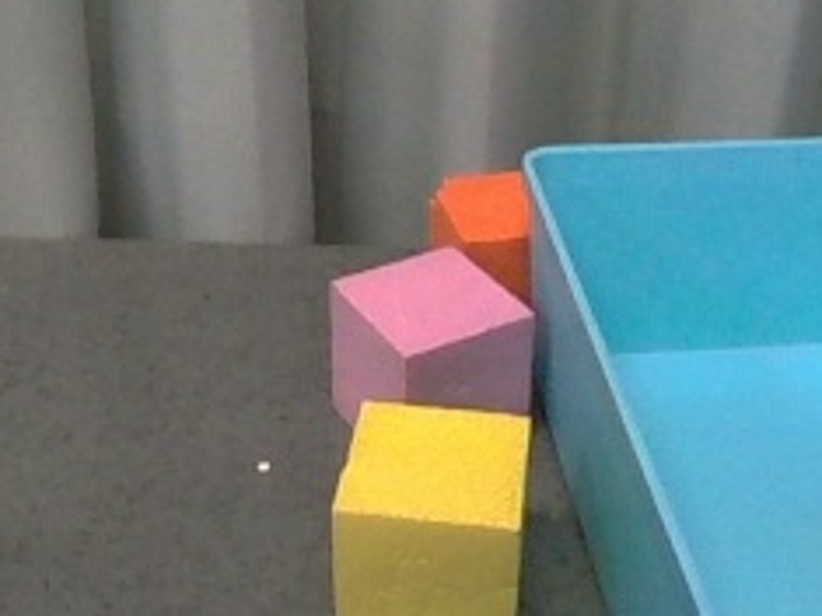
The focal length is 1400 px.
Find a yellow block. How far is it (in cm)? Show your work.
Pixel: (431, 498)
Edges: (335, 527), (520, 542)
Size in pixels = sqrt((520 - 335)^2 + (542 - 527)^2) = 186 px
Real size ≈ 5.8 cm
Depth = focal length * real size / size in pixels = 1400 * 5.8 / 186 = 43.7 cm
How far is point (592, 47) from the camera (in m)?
0.724
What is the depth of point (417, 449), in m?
0.457
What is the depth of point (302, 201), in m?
0.718
